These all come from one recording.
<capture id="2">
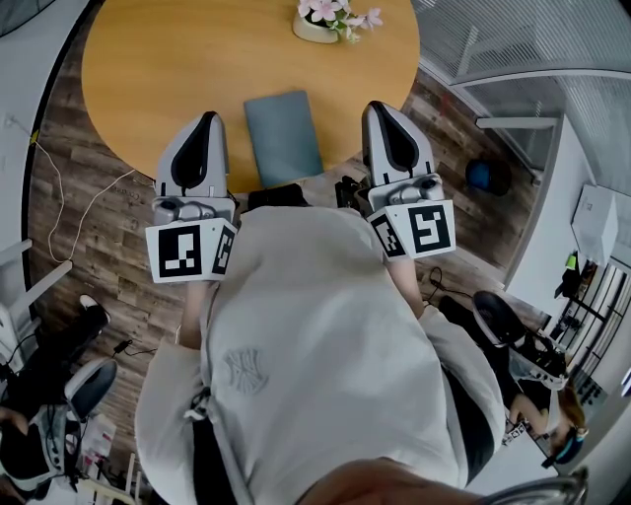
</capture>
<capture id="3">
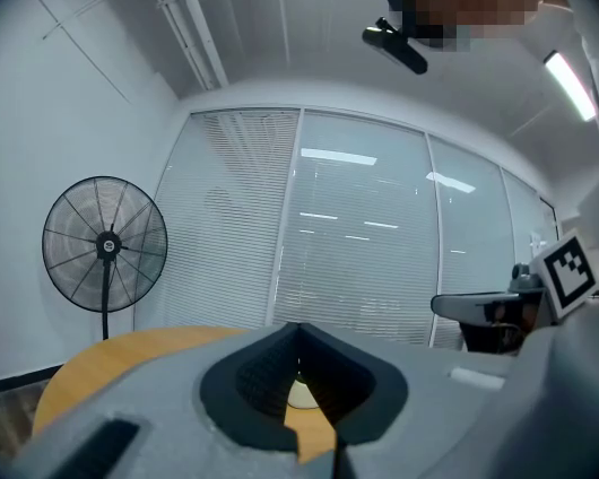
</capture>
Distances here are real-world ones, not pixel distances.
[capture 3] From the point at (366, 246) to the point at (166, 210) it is 58.0 inches.
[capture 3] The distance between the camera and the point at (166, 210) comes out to 43.7 inches.
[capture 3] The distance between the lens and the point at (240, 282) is 39.8 inches.
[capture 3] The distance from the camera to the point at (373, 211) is 43.0 inches.
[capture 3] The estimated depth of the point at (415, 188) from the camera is 44.5 inches.
